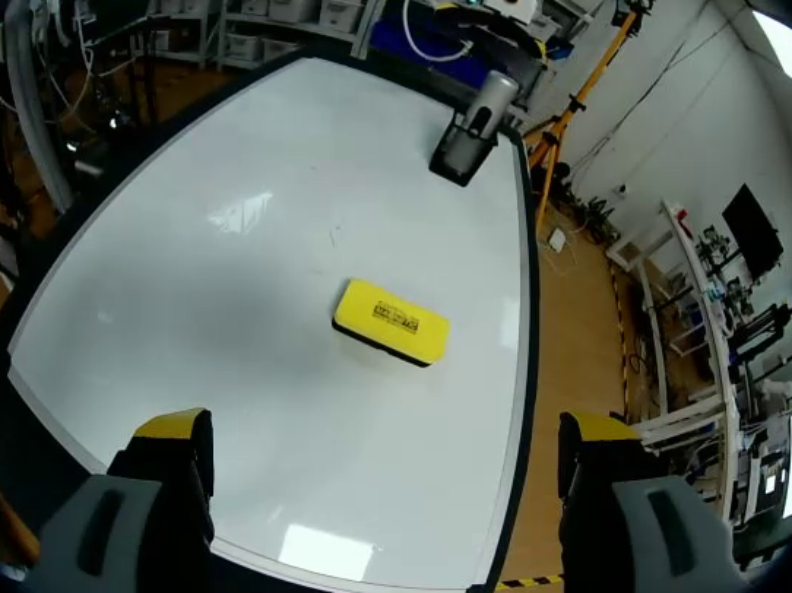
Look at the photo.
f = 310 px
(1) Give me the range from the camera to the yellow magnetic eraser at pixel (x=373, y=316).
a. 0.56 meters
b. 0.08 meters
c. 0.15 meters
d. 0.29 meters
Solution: d.
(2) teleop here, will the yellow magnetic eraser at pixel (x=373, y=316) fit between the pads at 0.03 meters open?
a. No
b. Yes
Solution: a.
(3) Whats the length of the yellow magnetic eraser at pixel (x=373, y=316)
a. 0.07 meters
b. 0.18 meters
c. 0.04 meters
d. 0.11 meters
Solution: d.
